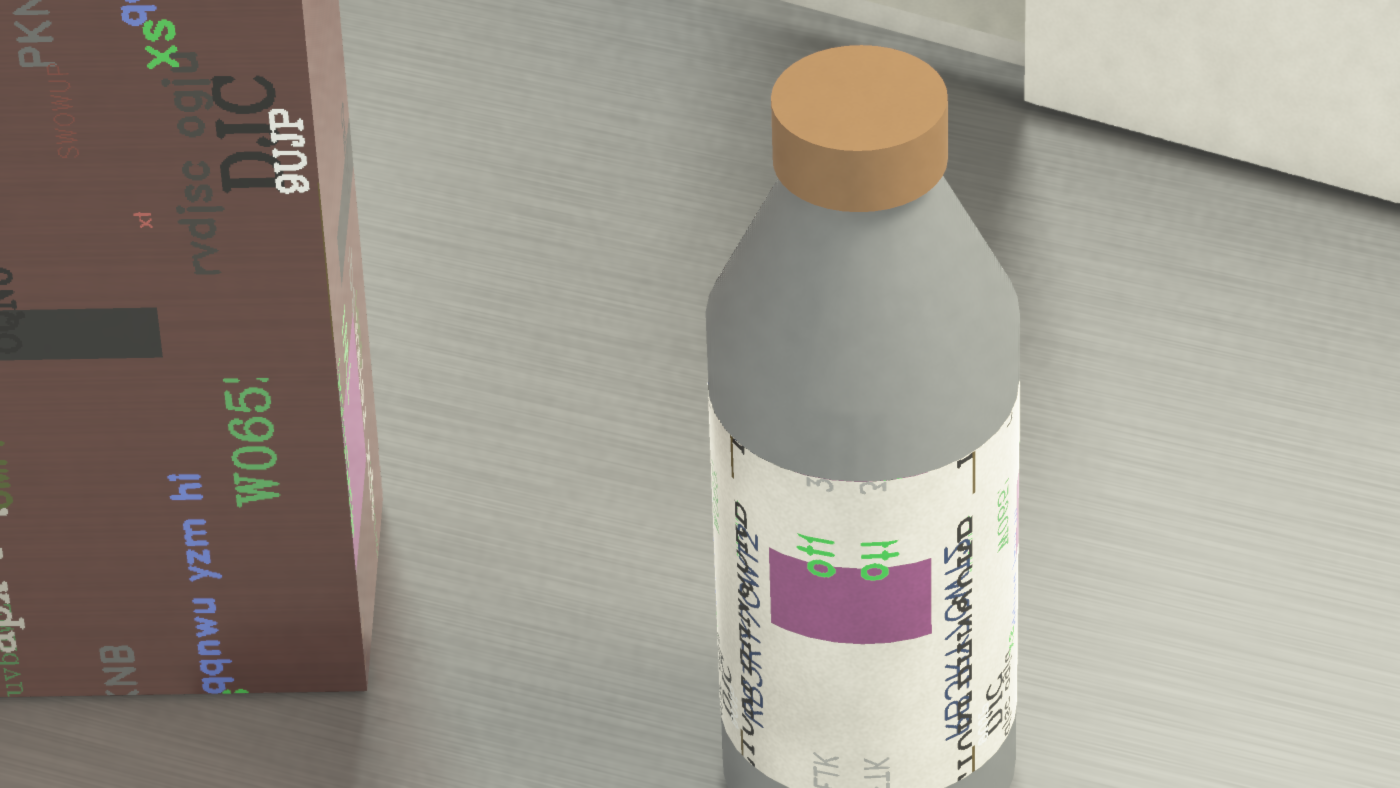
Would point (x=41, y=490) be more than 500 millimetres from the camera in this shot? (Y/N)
Y

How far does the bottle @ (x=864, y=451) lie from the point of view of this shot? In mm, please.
942

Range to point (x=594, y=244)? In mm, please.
1149

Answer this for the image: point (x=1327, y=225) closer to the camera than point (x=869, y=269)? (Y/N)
N

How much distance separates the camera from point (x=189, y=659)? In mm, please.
1039

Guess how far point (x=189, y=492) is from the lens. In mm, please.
1012

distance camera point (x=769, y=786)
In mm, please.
1003

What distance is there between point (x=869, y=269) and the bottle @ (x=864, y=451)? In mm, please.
33

